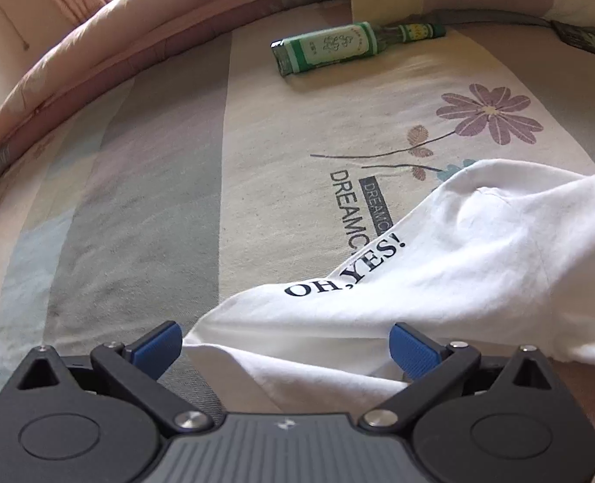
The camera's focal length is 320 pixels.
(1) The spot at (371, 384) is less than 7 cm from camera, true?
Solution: No
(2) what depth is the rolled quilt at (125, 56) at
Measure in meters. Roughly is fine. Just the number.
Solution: 0.56
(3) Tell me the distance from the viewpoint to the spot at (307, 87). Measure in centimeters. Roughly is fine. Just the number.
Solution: 35
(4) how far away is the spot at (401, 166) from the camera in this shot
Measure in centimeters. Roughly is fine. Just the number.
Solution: 25
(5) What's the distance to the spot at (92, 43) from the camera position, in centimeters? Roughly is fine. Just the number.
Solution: 51
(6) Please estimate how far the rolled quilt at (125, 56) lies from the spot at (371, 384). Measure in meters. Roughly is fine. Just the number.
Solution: 0.77
